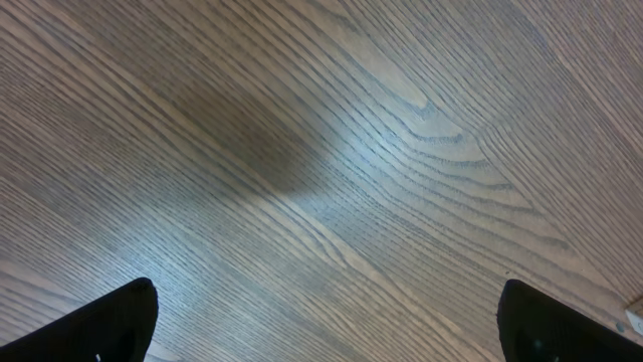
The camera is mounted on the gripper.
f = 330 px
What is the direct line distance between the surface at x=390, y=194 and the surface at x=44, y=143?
24.1 centimetres
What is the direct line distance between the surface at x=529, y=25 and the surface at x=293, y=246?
23.7 centimetres
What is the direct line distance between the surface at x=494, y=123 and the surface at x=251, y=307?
23.7 centimetres
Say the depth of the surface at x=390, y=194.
25.1 centimetres
